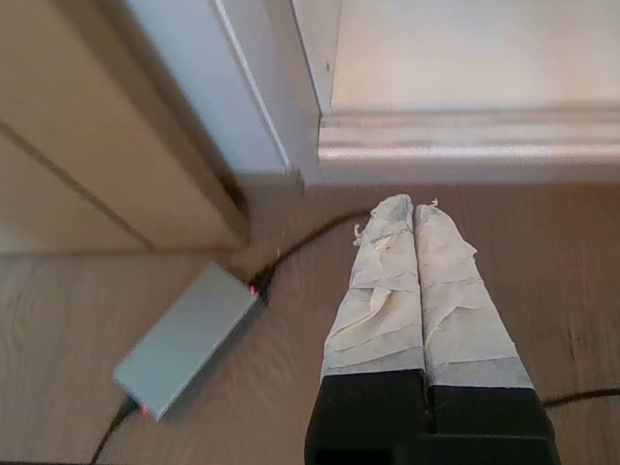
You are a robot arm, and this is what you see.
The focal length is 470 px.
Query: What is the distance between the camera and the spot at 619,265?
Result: 0.687 m
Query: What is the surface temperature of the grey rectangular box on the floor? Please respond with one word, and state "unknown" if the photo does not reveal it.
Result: Unknown
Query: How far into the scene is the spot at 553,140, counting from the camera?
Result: 0.721 m
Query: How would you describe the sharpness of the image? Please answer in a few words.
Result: Somewhat soft and grainy.
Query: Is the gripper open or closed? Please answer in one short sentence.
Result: The gripper is closed, or very nearly so.
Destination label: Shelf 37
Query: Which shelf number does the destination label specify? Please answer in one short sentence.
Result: The destination label specifies shelf 37.
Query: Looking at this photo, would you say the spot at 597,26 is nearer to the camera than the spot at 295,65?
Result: No
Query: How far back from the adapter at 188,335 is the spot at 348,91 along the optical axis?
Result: 0.121 m
